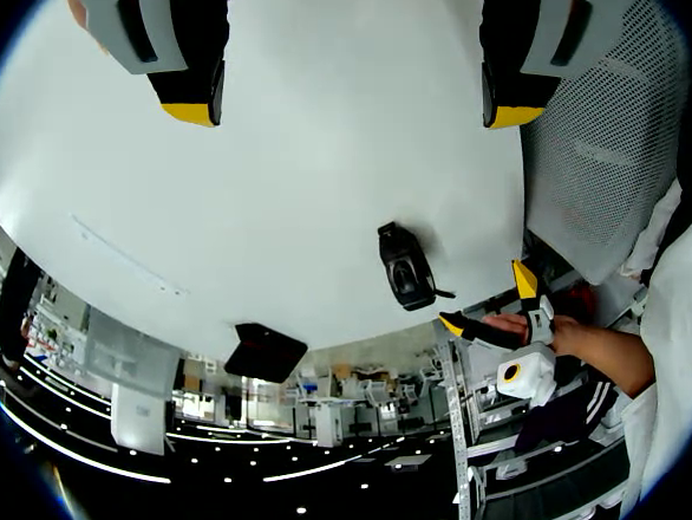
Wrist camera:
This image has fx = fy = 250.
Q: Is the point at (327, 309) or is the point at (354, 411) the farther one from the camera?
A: The point at (354, 411).
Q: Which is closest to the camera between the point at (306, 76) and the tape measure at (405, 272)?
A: The point at (306, 76).
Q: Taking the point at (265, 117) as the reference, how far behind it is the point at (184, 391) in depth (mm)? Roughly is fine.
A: 4034 mm.
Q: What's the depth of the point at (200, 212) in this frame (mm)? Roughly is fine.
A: 266 mm.
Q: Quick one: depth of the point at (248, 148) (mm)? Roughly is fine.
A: 205 mm.
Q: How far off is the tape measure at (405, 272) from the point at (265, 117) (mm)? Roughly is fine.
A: 220 mm.
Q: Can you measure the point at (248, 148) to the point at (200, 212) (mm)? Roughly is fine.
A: 116 mm.
